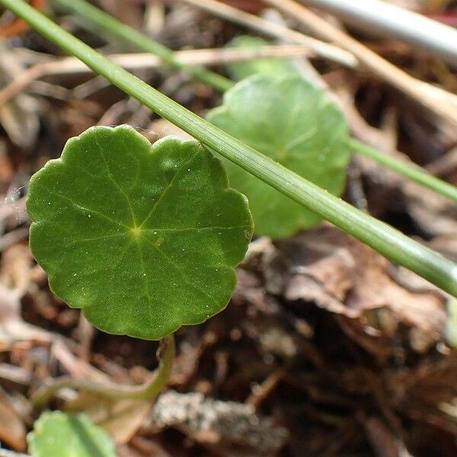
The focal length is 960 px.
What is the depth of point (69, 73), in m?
0.135
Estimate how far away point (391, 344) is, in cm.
11.0
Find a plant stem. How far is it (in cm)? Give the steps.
Location: (116, 388)
Edges: (32, 401), (170, 368)
Apparent size = √((170 - 32)² + (401 - 368)²) = 142 px
Actual size ≈ 1.5 cm
Depth = focal length × actual size / apparent size = 960 × 1.5 / 142 = 10.1 cm
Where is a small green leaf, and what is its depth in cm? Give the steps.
Location: (138, 231)
Edges: (34, 174), (234, 282)
Apparent size = √((234 - 34)² + (282 - 174)²) = 227 px
Actual size ≈ 2.0 cm
Depth = focal length × actual size / apparent size = 960 × 2.0 / 227 = 8.5 cm
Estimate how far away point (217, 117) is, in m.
0.107
